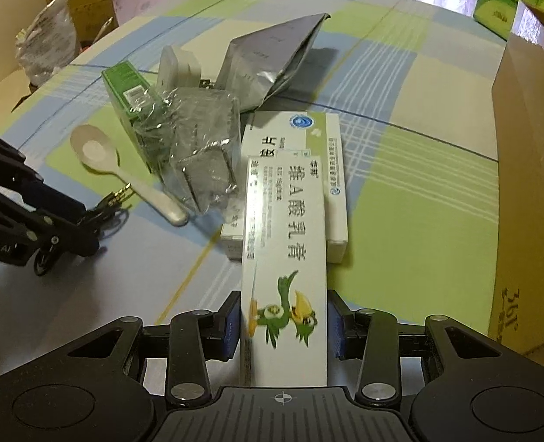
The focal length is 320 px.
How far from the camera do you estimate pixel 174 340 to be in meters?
0.08

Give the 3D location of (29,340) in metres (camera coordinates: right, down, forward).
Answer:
(-0.169, 0.083, 0.169)

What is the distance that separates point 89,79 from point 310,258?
41.3cm

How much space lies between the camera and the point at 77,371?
0.183 feet

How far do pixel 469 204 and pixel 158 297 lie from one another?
0.754 ft

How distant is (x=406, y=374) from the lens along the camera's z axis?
0.461 ft

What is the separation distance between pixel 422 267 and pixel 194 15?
52.2cm

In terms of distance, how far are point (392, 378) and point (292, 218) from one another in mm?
91

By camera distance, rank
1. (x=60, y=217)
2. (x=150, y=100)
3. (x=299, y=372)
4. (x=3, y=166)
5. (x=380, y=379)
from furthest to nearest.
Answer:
(x=150, y=100) → (x=60, y=217) → (x=3, y=166) → (x=299, y=372) → (x=380, y=379)

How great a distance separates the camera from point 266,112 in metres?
0.25

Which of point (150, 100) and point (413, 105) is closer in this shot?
point (150, 100)

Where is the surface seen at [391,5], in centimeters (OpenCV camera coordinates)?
(21.8, -39.8, 47.6)

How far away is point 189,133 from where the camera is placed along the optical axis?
19.4cm

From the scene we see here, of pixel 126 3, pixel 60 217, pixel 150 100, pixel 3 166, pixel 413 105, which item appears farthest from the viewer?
pixel 126 3

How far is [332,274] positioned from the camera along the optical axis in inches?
7.61

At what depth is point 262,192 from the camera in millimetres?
148

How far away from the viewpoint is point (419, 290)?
0.18 meters

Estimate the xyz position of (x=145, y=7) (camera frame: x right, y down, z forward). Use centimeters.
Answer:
(-53.0, -87.6, 106.5)

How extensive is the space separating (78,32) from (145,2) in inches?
11.88

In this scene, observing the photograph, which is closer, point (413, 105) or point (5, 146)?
point (5, 146)

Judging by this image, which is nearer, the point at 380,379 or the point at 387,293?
the point at 380,379

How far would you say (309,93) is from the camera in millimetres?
305

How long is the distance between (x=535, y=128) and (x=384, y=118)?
0.471ft
